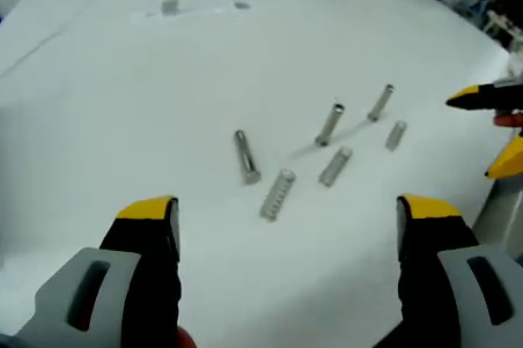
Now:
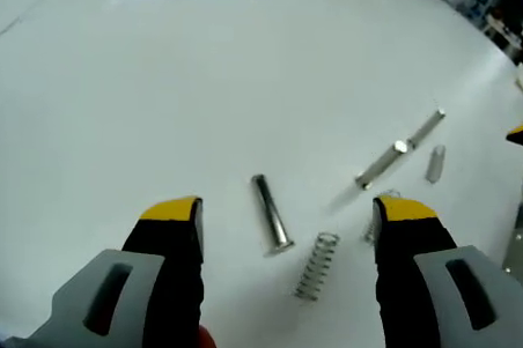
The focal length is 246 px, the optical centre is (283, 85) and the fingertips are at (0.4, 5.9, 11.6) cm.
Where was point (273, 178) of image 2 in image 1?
[251, 133]
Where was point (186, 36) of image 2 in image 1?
[191, 45]
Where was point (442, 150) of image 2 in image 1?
[404, 125]
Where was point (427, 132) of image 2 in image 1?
[383, 106]
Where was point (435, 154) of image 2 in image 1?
[397, 127]
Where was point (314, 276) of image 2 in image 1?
[273, 200]
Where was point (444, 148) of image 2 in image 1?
[406, 123]
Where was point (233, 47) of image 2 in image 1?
[229, 51]
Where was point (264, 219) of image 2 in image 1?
[240, 158]
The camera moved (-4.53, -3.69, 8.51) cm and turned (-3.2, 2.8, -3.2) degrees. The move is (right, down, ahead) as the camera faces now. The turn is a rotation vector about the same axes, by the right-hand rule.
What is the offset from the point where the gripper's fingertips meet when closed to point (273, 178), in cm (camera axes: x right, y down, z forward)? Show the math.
Same point in image 1: (251, 133)
Lens distortion: small
Corrected for the turn = (251, 133) rotated by (3.2, -2.8, 3.2) degrees = (237, 117)
Shift in y = 117 − 178 = -61 px
Pixels from centre = 117 − 85 = 32 px
Depth = (focal length × move down − pixels from centre × move ahead) / shift = (246 × (-3.69) − 32 × 8.51) / (-61) = (-907.74 − 272.32) / (-61) = -1180.06 / (-61) = 19.3 cm
Right of the camera ≈ -0.8 cm
Down from the camera ≈ 7.7 cm
Offset = (right, down, depth) − fingertips = (-0.8, 7.7, 19.3) − (0.4, 5.9, 11.6) = (-1.2, 1.8, 7.7) cm
Between the fingers? no
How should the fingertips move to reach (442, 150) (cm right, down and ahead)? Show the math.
Same point in image 1: (404, 125)
Lens distortion: too large to triangulate
Depth by eye ≈ 24.7 cm
Right of the camera ≈ 19.4 cm
Down from the camera ≈ 8.0 cm
Offset = (right, down, depth) − fingertips = (19.4, 8.0, 24.7) − (0.4, 5.9, 11.6) = (19.0, 2.1, 13.1) cm
Between the fingers? no
